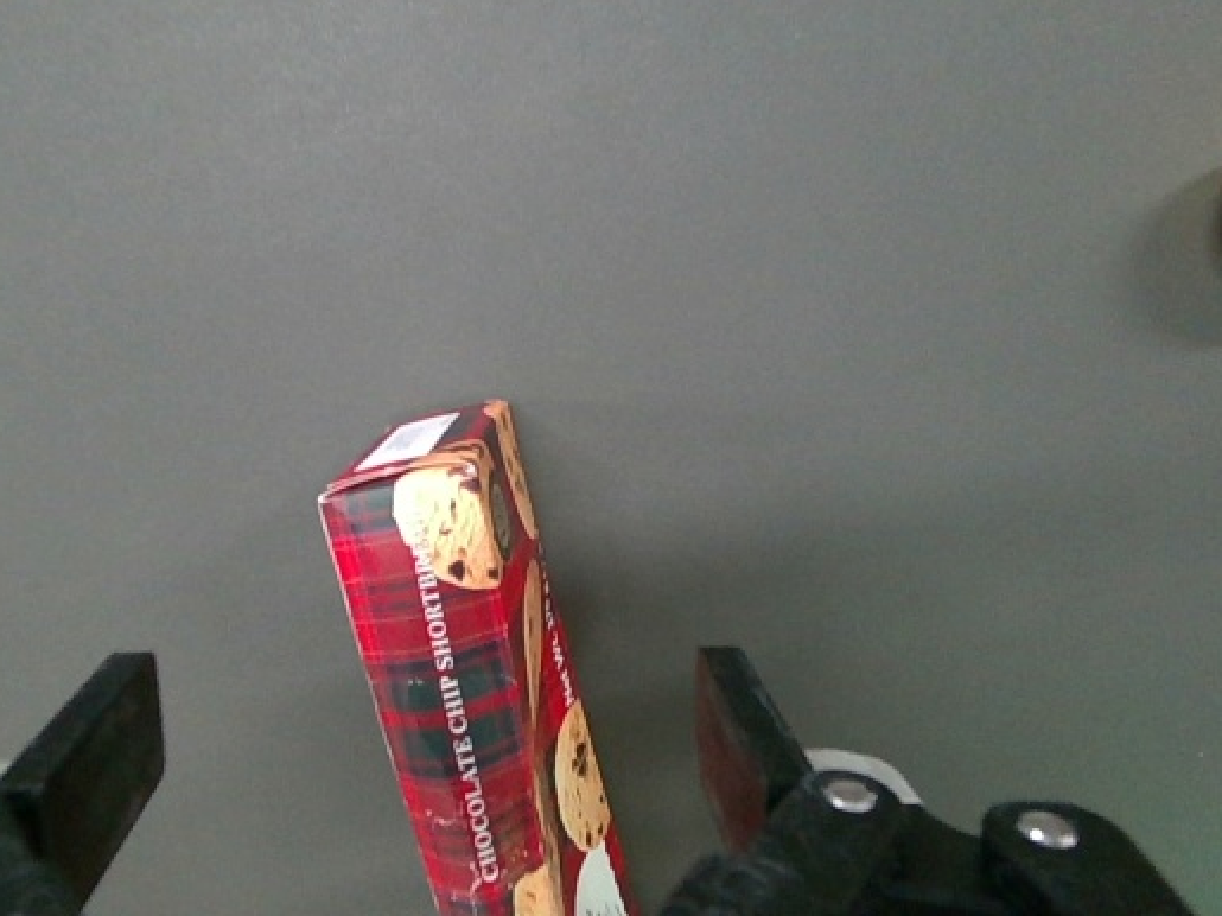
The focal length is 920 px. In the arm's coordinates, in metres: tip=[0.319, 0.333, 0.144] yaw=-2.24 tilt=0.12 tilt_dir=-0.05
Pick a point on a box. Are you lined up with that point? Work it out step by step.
Box: pixel (430, 530)
Going straight down, the gripper lands at: (454, 560)
Gap right in the picture ≈ -0.006 m
Gap up in the picture ≈ 0.008 m
Picture right, in the arm's axes = (cos(yaw), sin(yaw)) = (cos(-2.24), sin(-2.24)) = (-0.620, -0.784)
Picture up, in the arm's axes = (-sin(yaw), cos(yaw)) = (0.784, -0.620)
Move = gap right × picture right + gap up × picture up = -0.006 × (-0.620, -0.784) + 0.008 × (0.784, -0.620) = (0.010, 0.000) m
New position = tip + move = (0.319, 0.333) + (0.010, 0.000) = (0.329, 0.333) m
Length of the move = √(0.010² + 0.000²) = 0.010 m
Lined up (within 0.02 m)? 0.010 < 0.02, so yes
